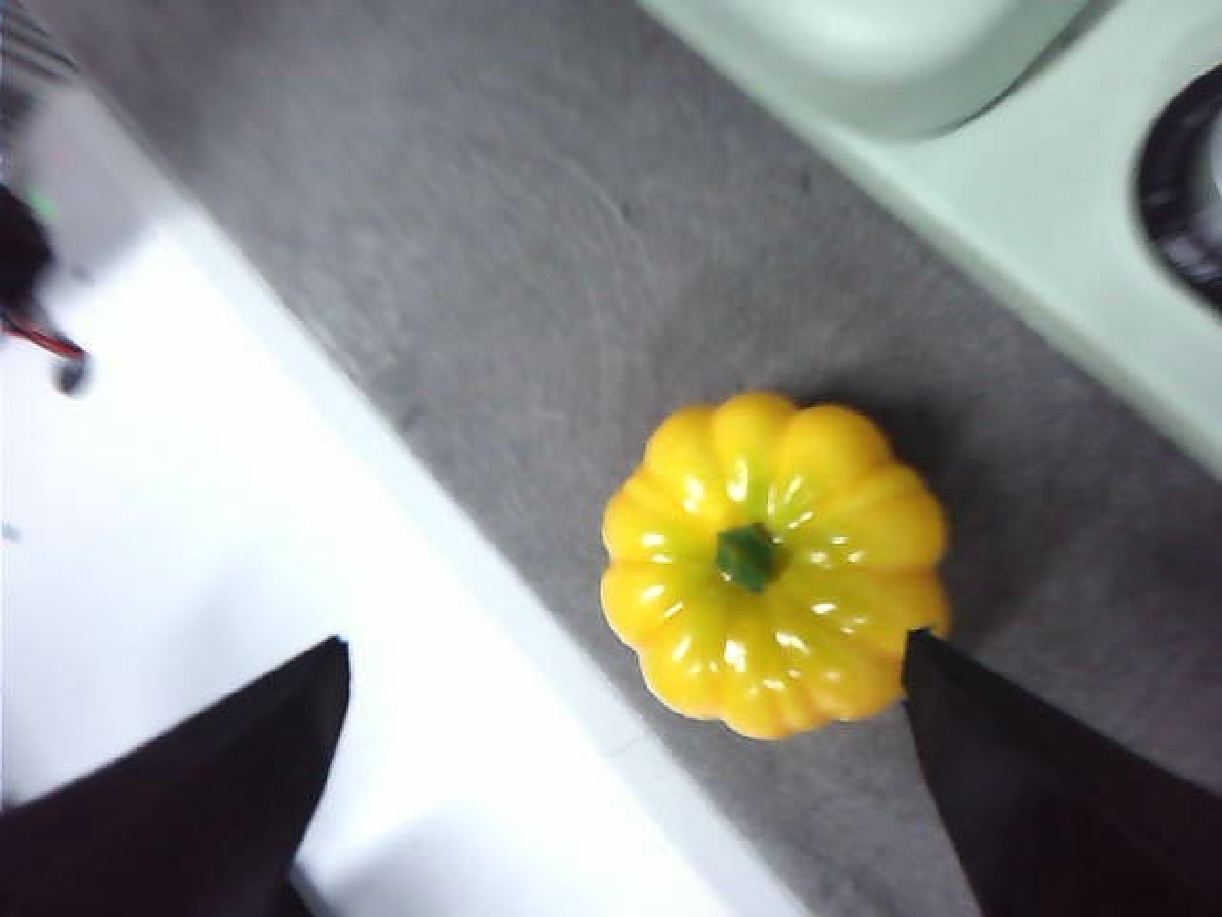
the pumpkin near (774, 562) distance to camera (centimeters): 18.5
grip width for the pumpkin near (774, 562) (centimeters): 7.2
